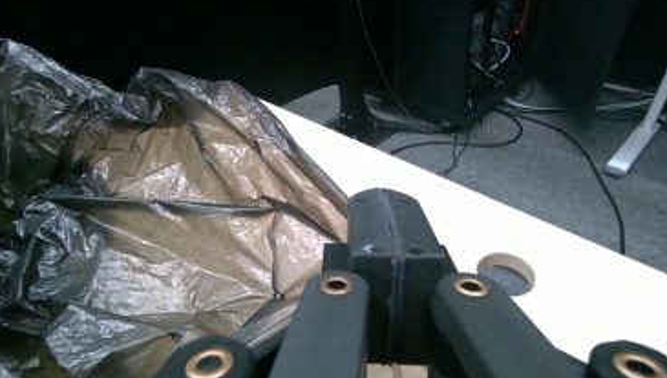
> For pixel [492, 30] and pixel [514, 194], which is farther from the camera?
Pixel [492, 30]
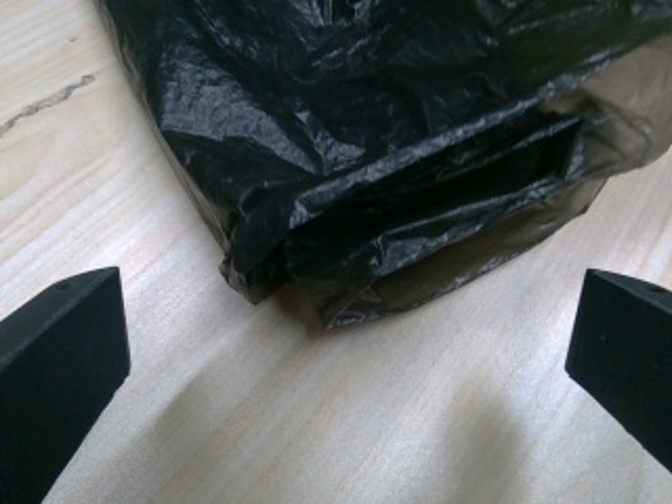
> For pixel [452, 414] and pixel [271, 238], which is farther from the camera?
Pixel [452, 414]
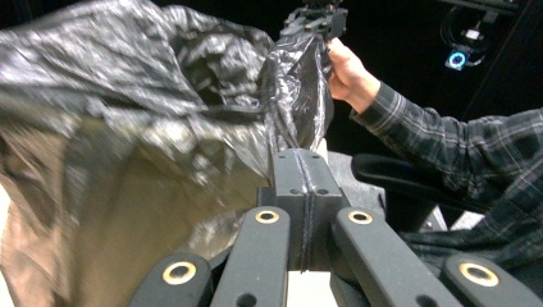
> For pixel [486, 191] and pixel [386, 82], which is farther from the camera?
Pixel [386, 82]
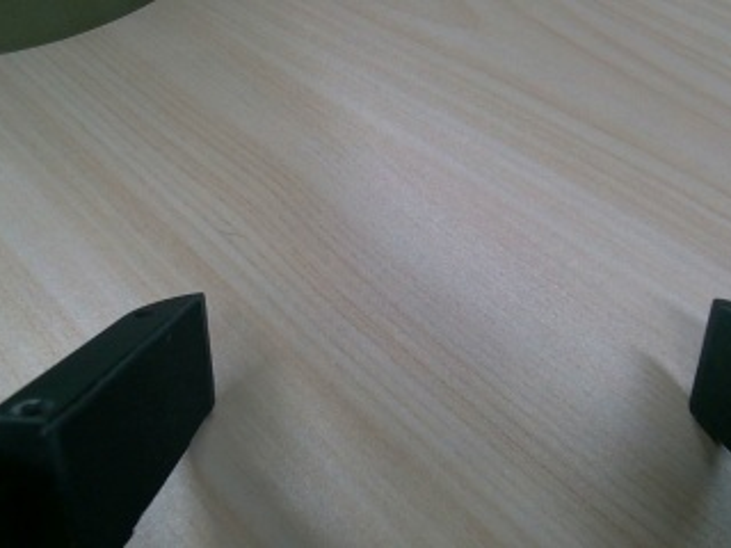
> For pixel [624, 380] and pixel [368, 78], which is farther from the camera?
Pixel [368, 78]
